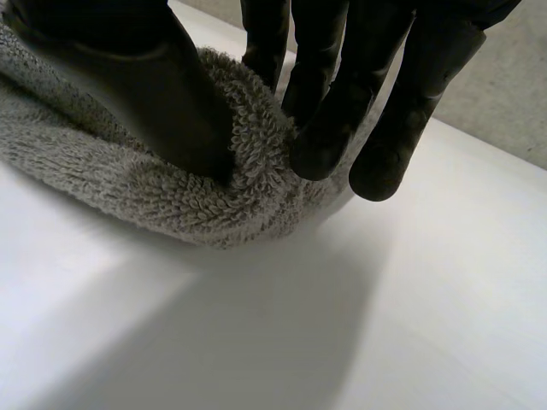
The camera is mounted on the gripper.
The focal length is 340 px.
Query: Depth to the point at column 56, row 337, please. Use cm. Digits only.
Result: 17.8
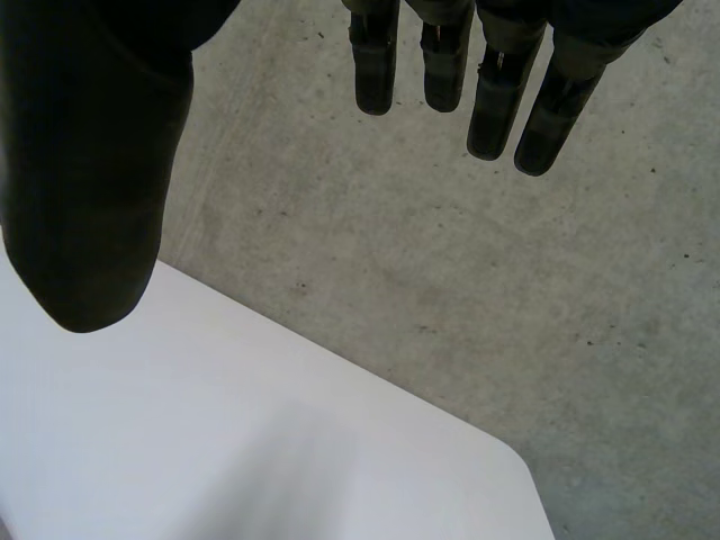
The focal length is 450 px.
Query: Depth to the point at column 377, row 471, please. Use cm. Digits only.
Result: 52.6
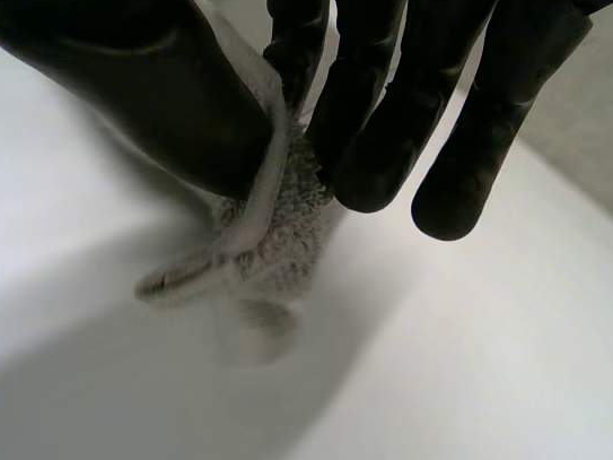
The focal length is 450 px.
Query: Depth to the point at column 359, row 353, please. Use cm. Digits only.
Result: 27.1
